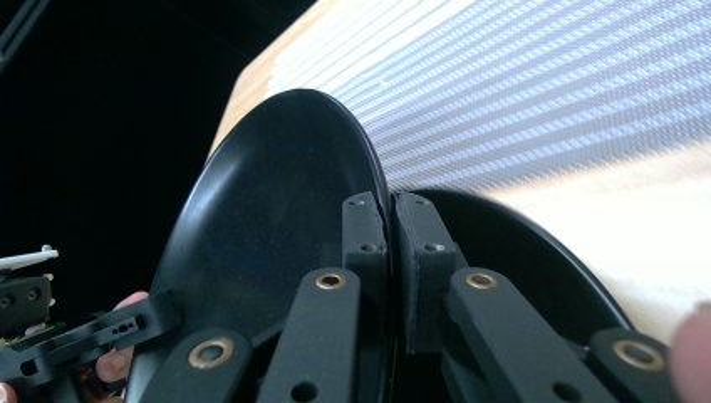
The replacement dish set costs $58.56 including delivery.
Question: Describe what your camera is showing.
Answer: My black gripper jaws are closed on the rim of a shiny black plate, with another dark round shape beside it, above a light wooden surface with a striped grey and white woven mat.

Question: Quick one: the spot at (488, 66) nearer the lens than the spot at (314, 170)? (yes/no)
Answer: no

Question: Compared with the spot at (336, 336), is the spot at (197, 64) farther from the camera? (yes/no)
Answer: yes

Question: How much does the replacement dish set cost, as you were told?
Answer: It costs $58.56.

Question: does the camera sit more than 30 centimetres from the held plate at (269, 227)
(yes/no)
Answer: no

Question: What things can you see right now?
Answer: I can see a black plate, my gripper jaws, a striped woven mat, a light wooden surface, another mechanical device on the left and parts of someone's fingers.

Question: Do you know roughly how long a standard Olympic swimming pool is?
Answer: An Olympic swimming pool is 50 metres long.

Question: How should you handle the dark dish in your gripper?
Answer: Keep a firm but gentle grip on its rim and move slowly so it doesn't slip or knock against anything.

